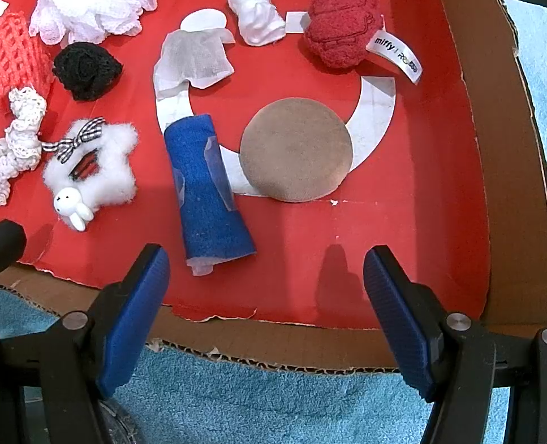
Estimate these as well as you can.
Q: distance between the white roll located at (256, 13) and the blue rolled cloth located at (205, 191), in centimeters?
Best guess: 10.8 centimeters.
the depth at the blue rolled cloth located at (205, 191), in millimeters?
About 152 millimeters.
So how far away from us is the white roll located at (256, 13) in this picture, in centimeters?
Its depth is about 17.2 centimeters.
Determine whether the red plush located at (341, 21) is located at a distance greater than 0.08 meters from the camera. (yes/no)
Yes
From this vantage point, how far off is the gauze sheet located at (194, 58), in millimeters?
Somewhere near 174 millimeters.
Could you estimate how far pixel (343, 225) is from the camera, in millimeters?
158 millimeters, roughly.
